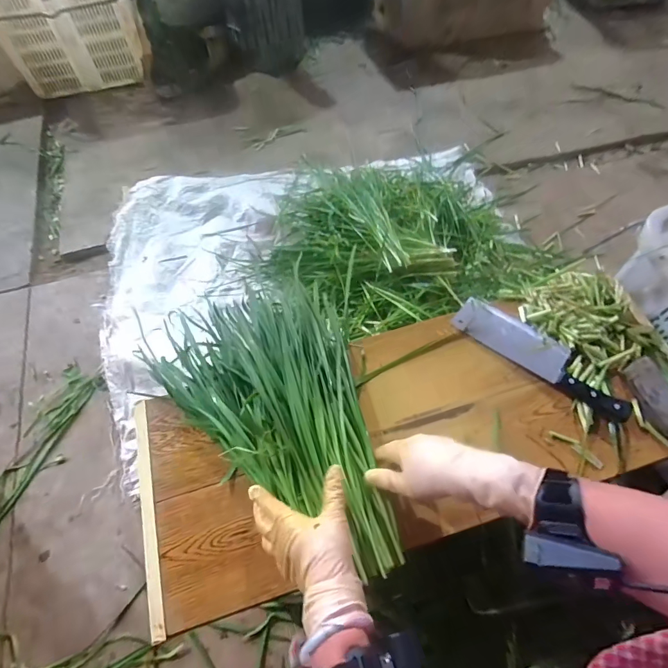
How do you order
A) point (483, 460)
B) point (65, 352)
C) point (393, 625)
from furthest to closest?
point (65, 352)
point (393, 625)
point (483, 460)

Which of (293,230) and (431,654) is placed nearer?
(431,654)

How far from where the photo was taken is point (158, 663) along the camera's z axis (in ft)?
2.118

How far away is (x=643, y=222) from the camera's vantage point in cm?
65.6

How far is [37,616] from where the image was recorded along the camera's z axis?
675mm

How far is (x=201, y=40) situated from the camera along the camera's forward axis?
1567 mm

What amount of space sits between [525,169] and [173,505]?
4.618 feet

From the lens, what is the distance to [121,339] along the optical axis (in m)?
0.901

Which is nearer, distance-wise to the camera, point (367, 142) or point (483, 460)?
point (483, 460)

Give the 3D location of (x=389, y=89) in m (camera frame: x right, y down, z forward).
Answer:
(0.213, -0.938, 1.502)

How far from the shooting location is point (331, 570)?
15.08 inches

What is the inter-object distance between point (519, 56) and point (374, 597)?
212.4 centimetres

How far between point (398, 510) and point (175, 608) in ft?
0.980

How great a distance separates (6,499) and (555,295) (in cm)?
110.8

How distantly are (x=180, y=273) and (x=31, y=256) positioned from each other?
46.4 cm

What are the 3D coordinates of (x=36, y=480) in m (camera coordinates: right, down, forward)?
(-0.602, 0.297, 0.793)

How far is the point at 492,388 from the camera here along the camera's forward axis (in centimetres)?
59.1

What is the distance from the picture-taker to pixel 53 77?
1447 mm

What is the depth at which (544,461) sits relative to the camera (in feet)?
1.823

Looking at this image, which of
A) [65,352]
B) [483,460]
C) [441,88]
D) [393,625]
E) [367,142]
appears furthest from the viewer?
[441,88]

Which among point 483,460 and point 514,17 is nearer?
point 483,460

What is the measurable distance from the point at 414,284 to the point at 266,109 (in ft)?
3.075

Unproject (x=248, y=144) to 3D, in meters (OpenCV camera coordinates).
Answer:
(-0.286, -0.638, 1.315)
